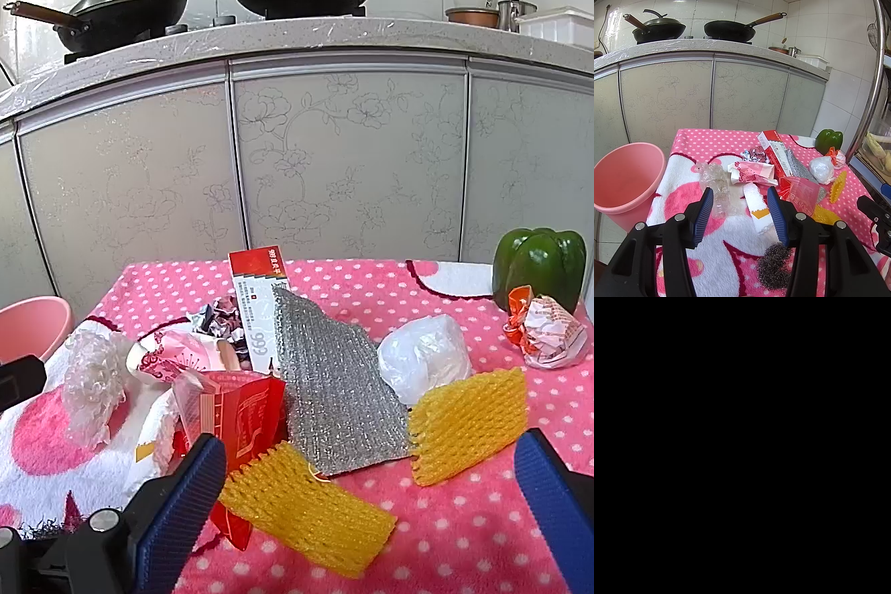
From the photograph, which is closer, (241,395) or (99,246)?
(241,395)

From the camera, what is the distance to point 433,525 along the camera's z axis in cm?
18.2

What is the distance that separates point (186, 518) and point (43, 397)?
0.963 ft

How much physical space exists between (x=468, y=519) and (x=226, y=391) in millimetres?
141

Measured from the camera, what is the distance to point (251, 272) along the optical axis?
30.2 centimetres

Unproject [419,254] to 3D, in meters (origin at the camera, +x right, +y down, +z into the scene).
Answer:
(0.225, -0.080, 0.742)

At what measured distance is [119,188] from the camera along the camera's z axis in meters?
0.631

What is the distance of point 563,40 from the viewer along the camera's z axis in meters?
0.560

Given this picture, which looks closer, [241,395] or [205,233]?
[241,395]

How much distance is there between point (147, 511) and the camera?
3.04 inches

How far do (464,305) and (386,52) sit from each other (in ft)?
1.471

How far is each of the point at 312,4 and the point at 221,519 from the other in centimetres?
86.6

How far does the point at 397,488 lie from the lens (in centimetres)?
20.8

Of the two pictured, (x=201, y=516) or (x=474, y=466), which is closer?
(x=201, y=516)

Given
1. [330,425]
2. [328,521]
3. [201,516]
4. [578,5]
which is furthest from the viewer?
[578,5]

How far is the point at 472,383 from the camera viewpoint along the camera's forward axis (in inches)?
8.05

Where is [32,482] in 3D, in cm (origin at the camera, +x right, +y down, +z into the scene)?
(-19.4, 12.3, 22.5)

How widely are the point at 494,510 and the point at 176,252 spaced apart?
63.2cm

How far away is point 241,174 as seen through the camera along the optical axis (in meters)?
0.644

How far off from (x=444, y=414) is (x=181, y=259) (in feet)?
1.938

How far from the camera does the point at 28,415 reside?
0.923 ft

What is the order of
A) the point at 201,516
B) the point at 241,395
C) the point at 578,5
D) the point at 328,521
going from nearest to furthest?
the point at 201,516, the point at 328,521, the point at 241,395, the point at 578,5

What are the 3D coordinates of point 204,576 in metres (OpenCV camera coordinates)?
(-0.054, 0.138, 0.171)
